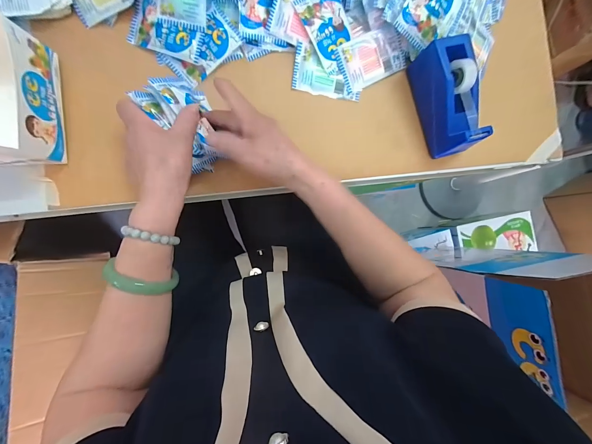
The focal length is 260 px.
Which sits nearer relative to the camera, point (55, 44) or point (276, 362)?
point (276, 362)

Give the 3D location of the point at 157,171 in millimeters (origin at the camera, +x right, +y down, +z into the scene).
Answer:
(-145, -53, 274)

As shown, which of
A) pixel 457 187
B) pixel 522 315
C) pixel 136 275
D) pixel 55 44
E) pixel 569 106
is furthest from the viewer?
pixel 569 106

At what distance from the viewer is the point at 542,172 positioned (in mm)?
1106

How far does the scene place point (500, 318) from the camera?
1.470ft

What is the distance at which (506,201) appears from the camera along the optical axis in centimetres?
115.5

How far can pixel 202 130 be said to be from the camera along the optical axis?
1.060 ft

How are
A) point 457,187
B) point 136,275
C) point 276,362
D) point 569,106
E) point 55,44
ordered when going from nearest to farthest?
point 276,362 < point 136,275 < point 55,44 < point 457,187 < point 569,106

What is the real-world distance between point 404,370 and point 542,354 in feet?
1.036

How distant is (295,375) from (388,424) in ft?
0.257

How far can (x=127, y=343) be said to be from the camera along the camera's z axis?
0.275 metres

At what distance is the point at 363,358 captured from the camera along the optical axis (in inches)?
9.49

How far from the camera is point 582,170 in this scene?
46.29 inches

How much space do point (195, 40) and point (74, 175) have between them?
242 mm

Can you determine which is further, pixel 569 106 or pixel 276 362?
pixel 569 106

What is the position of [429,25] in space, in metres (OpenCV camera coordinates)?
(0.189, -0.277, 0.369)

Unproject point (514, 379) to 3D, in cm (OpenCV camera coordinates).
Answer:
(18.7, 13.4, 22.4)

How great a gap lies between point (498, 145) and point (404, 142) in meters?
0.278

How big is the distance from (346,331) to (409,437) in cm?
11.0

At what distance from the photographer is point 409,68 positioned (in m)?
0.408

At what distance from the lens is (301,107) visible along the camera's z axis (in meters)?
0.523

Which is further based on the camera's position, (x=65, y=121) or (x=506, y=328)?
(x=506, y=328)

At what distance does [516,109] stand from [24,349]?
97.8 centimetres
